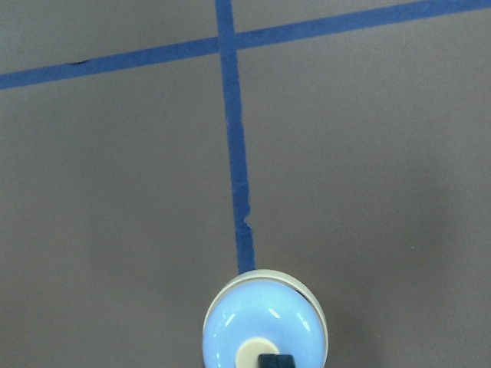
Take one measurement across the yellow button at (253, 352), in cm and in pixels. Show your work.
Real size ≈ 1.8 cm
Opposite edges: (236, 352), (278, 352)
Size in the image = 278 - 236 = 42 px
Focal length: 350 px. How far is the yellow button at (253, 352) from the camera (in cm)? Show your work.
Depth = focal length × real size / size in the image = 350 × 1.8 / 42 = 15.0 cm
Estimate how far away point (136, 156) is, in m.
0.216
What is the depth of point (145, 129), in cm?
21.6
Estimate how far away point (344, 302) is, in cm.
19.0
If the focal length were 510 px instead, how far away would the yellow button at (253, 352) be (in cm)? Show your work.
Depth = focal length × real size / size in the image = 510 × 1.8 / 42 = 21.9 cm
